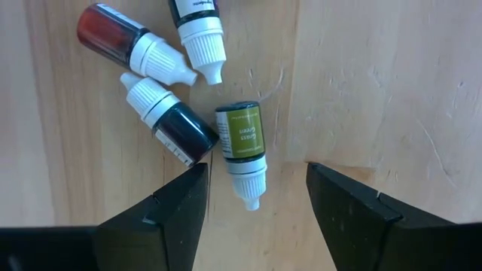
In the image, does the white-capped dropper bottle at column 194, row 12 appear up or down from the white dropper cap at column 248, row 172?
Up.
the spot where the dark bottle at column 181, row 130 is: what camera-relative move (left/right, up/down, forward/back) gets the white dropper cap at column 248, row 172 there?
Left by 1.1 inches, then up by 0.7 inches, then back by 0.1 inches.
